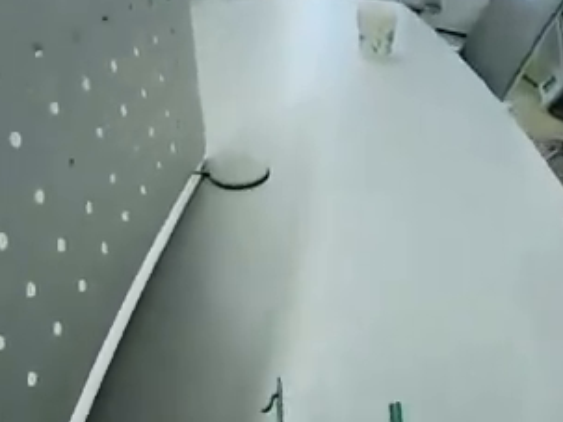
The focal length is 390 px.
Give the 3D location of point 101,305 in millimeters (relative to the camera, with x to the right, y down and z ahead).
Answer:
(-93, 46, 183)

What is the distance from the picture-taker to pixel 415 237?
0.27 meters

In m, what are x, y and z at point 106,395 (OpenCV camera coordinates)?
(-0.090, 0.091, 0.171)

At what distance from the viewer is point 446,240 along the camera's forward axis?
0.26 m

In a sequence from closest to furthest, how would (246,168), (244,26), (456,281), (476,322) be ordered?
(476,322) → (456,281) → (246,168) → (244,26)

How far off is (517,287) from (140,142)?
256 mm

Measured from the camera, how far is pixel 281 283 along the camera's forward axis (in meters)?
0.23

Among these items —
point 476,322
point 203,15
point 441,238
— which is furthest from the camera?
point 203,15

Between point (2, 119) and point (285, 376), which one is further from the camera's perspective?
point (285, 376)

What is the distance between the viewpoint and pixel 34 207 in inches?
5.13

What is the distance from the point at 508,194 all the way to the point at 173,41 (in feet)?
0.99

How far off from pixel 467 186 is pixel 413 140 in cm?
8.5

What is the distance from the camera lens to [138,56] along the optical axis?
0.20 metres

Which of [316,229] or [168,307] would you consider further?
[316,229]

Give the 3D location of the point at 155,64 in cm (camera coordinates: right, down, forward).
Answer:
(-7.6, -9.3, 22.4)

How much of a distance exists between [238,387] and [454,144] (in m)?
0.33

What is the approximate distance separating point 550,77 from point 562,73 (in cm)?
13.4

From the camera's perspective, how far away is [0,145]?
0.358 ft

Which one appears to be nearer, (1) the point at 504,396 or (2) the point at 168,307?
(1) the point at 504,396

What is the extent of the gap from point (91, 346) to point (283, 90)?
1.308 feet

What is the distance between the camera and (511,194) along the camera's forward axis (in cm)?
31.9

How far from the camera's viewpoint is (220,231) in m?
0.27

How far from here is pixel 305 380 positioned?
0.18 meters
